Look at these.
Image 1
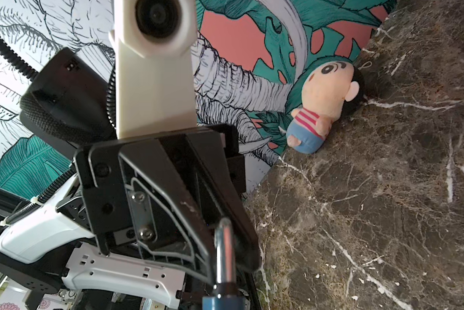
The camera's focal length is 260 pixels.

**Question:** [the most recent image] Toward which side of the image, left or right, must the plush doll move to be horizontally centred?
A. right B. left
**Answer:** B

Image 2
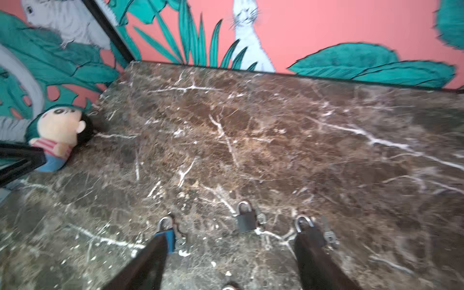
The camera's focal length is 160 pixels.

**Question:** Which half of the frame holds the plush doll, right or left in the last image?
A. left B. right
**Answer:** A

